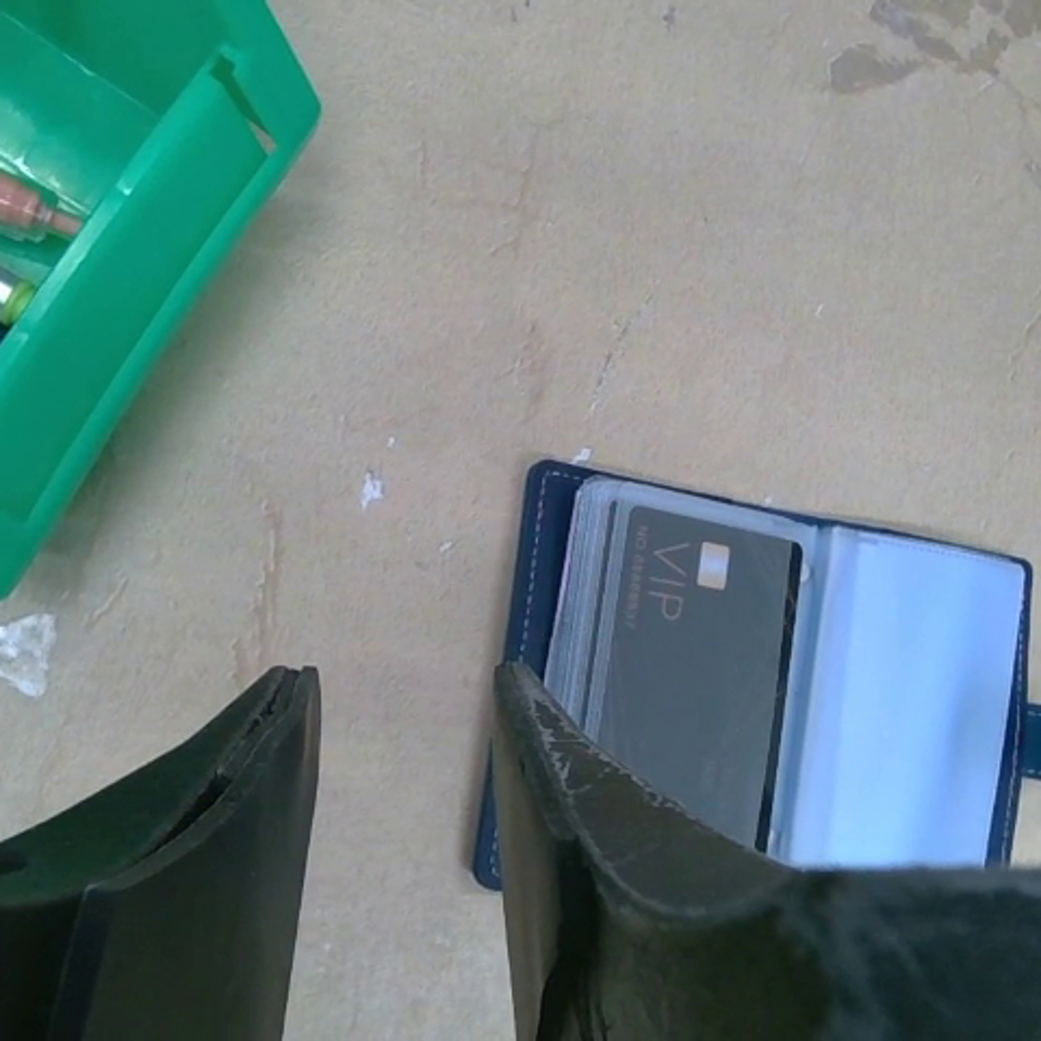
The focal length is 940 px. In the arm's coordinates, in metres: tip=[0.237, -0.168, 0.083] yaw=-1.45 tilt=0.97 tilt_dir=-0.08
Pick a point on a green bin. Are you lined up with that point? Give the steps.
Green bin: pixel (135, 98)
Where the gripper would land if it went straight down: (329, 671)
Offset right in the image ≈ -0.048 m
Offset up in the image ≈ 0.127 m
Image right, in the arm's axes = (cos(yaw), sin(yaw)) = (cos(-1.45), sin(-1.45)) = (0.121, -0.993)
Image up, in the arm's axes = (-sin(yaw), cos(yaw)) = (0.993, 0.121)
Move = offset right × image right + offset up × image up = -0.048 × (0.121, -0.993) + 0.127 × (0.993, 0.121) = (0.120, 0.063) m
Target = tip + move = (0.237, -0.168) + (0.120, 0.063) = (0.357, -0.105) m
Length of the move = √(0.120² + 0.063²) = 0.136 m
Lined up (within 0.02 m)? 0.136 ≥ 0.02, so no
